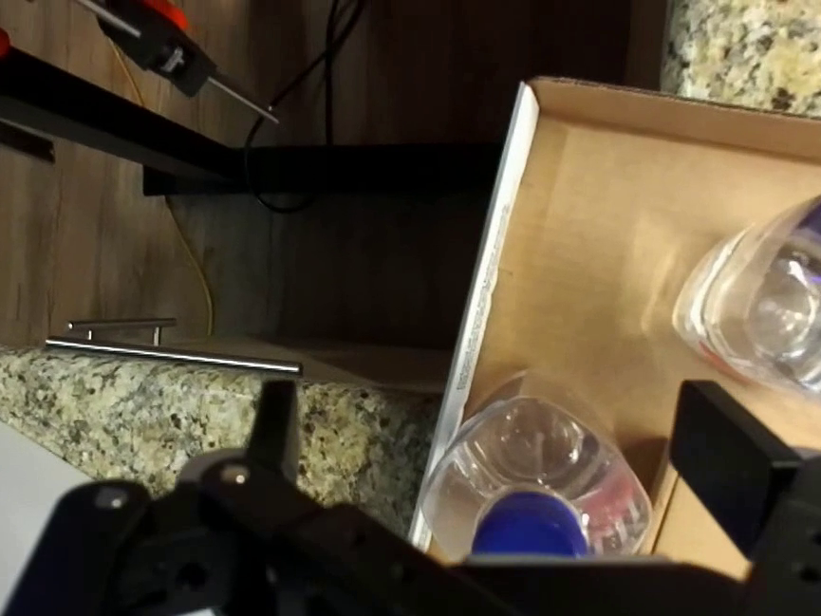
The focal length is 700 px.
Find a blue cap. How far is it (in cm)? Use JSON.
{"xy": [531, 525], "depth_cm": 17.8}
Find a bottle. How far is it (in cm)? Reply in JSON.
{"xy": [818, 309], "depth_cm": 20.3}
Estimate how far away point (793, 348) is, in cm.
21.4
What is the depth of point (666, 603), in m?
0.09
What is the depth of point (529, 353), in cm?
35.3
